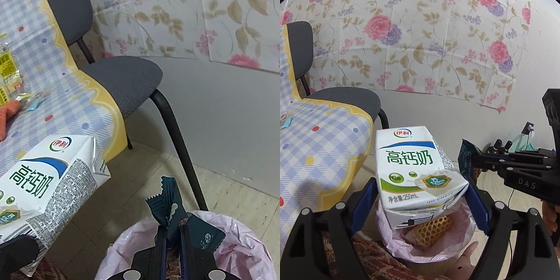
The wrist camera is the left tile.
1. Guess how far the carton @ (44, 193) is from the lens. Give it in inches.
5.3 in
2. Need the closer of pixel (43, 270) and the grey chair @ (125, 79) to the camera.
pixel (43, 270)
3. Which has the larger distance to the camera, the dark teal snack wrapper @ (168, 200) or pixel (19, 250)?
the dark teal snack wrapper @ (168, 200)
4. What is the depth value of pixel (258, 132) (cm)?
50.2 cm
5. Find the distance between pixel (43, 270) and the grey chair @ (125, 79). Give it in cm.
30.2 cm
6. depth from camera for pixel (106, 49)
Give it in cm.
74.6 cm
